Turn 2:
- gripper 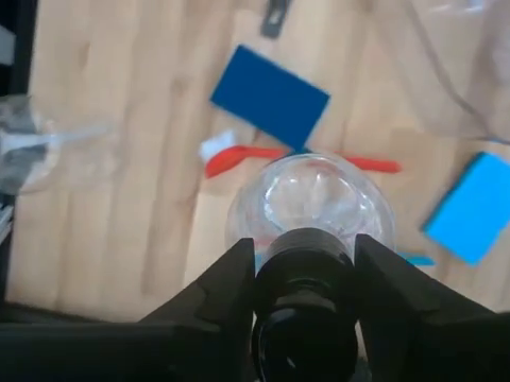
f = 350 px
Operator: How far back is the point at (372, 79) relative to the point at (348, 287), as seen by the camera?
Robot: 256 millimeters
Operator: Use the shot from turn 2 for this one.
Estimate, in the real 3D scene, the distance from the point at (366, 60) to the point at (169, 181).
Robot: 239 millimeters
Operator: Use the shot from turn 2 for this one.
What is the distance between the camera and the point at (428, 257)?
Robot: 358 millimeters
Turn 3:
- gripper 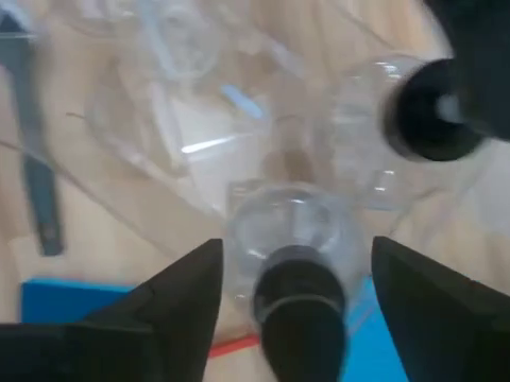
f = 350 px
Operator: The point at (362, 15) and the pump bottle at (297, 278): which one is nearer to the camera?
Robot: the pump bottle at (297, 278)
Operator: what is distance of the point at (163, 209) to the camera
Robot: 288 millimeters
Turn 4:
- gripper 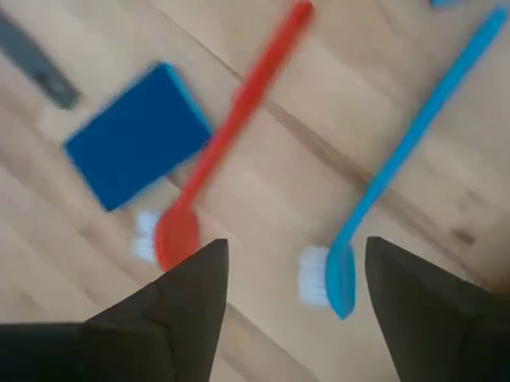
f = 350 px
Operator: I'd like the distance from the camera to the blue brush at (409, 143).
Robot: 196 millimeters
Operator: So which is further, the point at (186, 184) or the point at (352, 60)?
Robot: the point at (186, 184)
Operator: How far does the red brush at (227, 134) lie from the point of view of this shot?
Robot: 230 millimeters
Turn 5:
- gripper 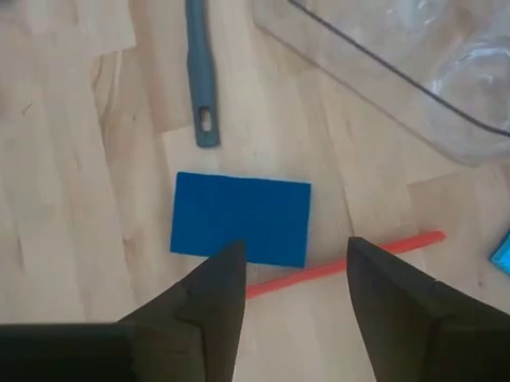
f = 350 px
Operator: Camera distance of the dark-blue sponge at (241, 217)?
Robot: 262 millimeters
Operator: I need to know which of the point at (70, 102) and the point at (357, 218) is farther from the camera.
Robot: the point at (70, 102)
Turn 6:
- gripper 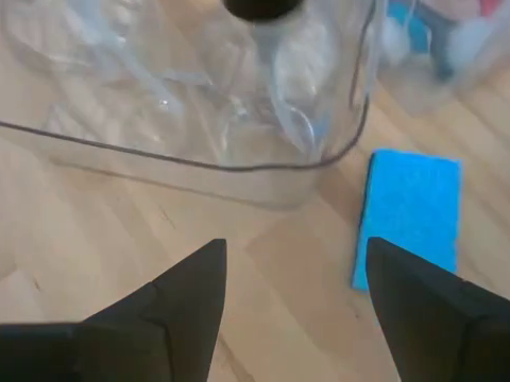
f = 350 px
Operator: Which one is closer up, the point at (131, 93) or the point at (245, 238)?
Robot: the point at (245, 238)
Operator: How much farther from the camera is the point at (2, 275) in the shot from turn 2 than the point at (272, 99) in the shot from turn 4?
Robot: 164 millimeters
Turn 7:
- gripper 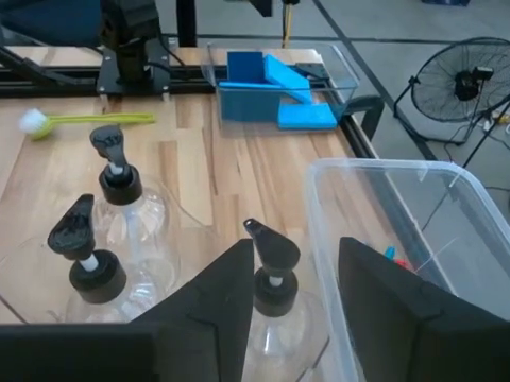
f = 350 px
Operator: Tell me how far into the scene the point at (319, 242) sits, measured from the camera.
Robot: 288 millimeters
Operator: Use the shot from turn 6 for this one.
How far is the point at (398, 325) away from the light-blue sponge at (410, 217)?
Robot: 168 millimeters
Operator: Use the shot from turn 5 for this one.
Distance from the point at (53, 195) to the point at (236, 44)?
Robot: 200 millimeters
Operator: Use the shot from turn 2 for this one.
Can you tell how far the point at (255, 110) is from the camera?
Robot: 344 millimeters
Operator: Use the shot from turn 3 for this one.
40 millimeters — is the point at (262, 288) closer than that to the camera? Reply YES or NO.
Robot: NO
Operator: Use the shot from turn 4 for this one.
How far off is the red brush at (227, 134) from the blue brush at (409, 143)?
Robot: 113 millimeters
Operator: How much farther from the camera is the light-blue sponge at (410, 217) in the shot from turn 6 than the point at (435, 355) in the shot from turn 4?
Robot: 166 millimeters
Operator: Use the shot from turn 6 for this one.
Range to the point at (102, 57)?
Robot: 305 millimeters
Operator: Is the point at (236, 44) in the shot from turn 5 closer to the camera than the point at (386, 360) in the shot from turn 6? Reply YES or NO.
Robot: NO
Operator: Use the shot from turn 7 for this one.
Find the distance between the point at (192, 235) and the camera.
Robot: 452 millimeters
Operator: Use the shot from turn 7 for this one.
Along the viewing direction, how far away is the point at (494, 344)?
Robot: 43 millimeters
